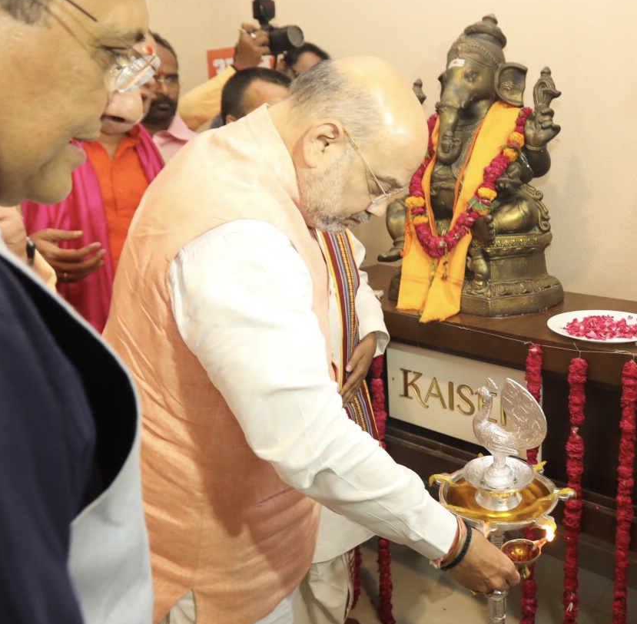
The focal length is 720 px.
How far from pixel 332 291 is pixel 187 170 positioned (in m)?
0.66

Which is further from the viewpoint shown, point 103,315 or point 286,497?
point 103,315

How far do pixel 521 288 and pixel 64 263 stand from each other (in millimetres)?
1217

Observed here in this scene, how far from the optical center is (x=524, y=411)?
127cm

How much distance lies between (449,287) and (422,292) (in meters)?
0.10

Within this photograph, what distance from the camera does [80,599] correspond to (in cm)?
46

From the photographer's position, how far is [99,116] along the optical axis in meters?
0.59

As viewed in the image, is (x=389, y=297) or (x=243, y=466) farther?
(x=389, y=297)

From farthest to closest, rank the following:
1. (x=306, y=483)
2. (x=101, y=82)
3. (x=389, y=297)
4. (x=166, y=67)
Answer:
(x=166, y=67) > (x=389, y=297) > (x=306, y=483) > (x=101, y=82)

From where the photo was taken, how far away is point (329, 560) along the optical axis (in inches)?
75.6

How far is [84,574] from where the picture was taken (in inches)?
17.5

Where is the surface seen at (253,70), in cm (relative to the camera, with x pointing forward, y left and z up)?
(225, 21, 77)

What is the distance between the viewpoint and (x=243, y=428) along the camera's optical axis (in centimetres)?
111

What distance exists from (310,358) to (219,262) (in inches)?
8.0

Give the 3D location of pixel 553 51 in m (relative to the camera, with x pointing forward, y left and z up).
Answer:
(2.16, -0.71, 0.79)

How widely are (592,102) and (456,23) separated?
21.2 inches

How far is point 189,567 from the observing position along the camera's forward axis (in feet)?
4.28

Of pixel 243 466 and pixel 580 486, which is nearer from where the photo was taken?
pixel 243 466

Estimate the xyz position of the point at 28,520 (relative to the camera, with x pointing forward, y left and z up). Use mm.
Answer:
(327, 132, -94)

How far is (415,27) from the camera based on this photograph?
8.06 feet

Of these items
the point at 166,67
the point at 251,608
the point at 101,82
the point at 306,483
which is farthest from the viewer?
the point at 166,67

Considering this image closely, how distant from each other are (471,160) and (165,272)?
42.4 inches

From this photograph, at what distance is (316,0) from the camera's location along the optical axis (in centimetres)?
276
